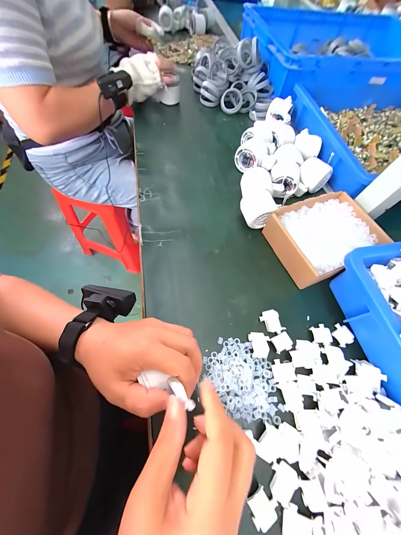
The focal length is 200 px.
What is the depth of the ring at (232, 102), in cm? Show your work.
Edges: (231, 86), (231, 114)
Physical span ≈ 8.0 cm
Span in pixels = 114 - 86 = 28 px
Depth = focal length · physical span / span in pixels = 200 · 8.0 / 28 = 57.1 cm
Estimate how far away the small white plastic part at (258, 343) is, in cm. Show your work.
Edges: (258, 332), (258, 358)
Physical span ≈ 3.7 cm
Span in pixels = 358 - 332 = 26 px
Depth = focal length · physical span / span in pixels = 200 · 3.7 / 26 = 28.5 cm
